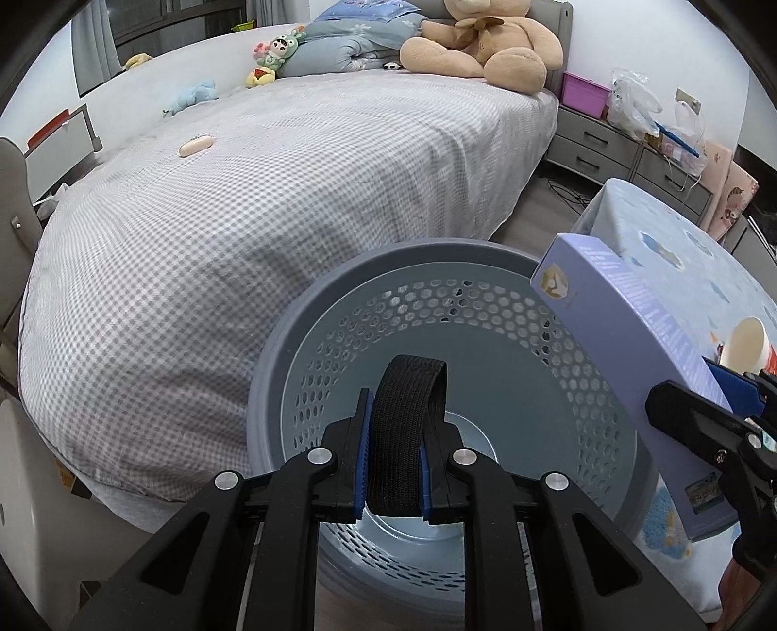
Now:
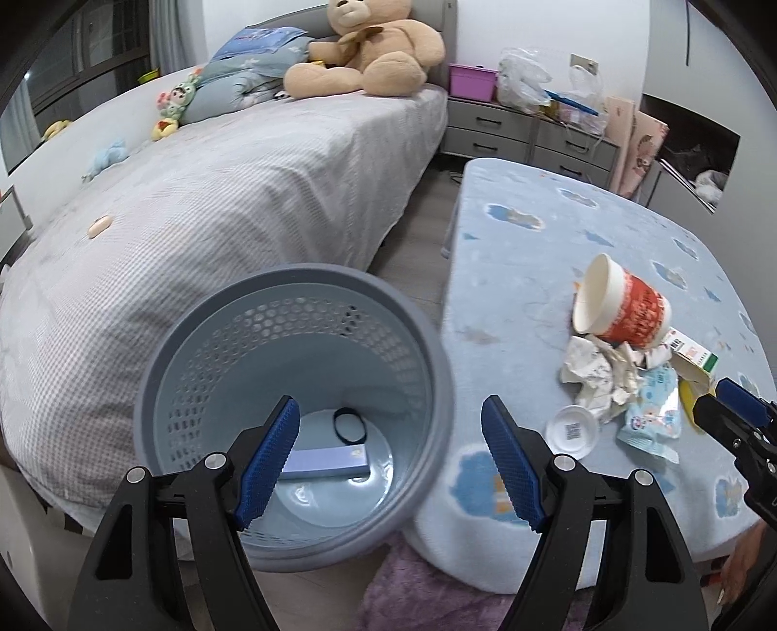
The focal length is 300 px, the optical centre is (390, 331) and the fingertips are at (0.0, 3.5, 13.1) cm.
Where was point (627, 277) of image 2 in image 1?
[769, 346]
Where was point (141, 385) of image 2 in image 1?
[270, 351]
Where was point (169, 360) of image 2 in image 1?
[309, 327]
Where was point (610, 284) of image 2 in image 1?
[762, 351]
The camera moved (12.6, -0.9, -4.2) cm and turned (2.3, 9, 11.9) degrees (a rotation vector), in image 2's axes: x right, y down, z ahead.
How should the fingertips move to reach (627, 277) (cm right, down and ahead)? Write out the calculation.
Match in image 1: (769, 346)
Lens distortion: too large to triangulate
Depth by eye ≈ 18.2 cm
Right of the camera ≈ 19.1 cm
Down from the camera ≈ -4.4 cm
Offset = (right, down, depth) - fingertips = (19.1, -4.4, 18.2) - (0.0, 3.5, 13.1) = (19.1, -7.9, 5.1) cm
Between the fingers? no
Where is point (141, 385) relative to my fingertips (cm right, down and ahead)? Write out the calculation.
Match in image 1: (270, 351)
Lens distortion: too large to triangulate
Depth by eye ≈ 19.1 cm
Right of the camera ≈ -21.7 cm
Down from the camera ≈ 4.7 cm
Offset = (right, down, depth) - fingertips = (-21.7, 4.7, 19.1) - (0.0, 3.5, 13.1) = (-21.7, 1.2, 6.0) cm
Between the fingers? no
